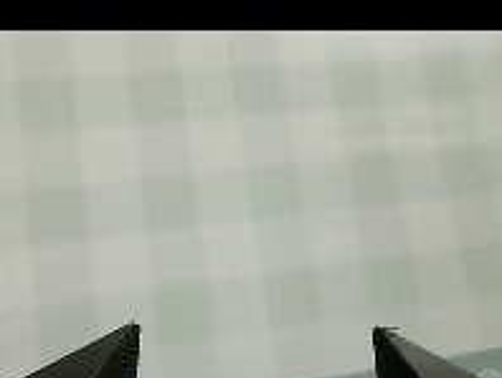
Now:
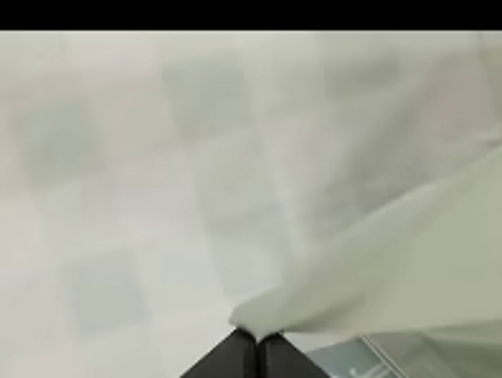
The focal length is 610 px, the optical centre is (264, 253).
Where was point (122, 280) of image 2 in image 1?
out of view
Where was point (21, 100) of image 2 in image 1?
out of view
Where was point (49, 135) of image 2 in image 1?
out of view
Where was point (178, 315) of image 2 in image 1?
out of view
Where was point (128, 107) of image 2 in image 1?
out of view
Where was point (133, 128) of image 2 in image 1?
out of view
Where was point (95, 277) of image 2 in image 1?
out of view
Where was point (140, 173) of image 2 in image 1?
out of view
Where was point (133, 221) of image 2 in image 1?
out of view
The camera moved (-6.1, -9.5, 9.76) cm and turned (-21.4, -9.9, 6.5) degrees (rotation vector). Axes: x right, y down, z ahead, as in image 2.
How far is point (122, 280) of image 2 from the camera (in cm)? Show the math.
In image 1: out of view, so can't triangulate
Depth by eye ~ 31.6 cm
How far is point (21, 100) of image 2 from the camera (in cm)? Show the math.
In image 1: out of view, so can't triangulate
Depth by eye ~ 30.8 cm
